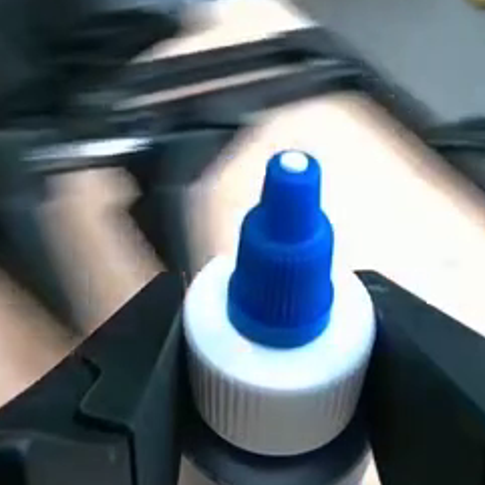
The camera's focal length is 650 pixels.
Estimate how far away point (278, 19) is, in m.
0.695
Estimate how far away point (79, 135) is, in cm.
25.9
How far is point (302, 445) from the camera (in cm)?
8.4
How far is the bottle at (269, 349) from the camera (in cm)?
8.5
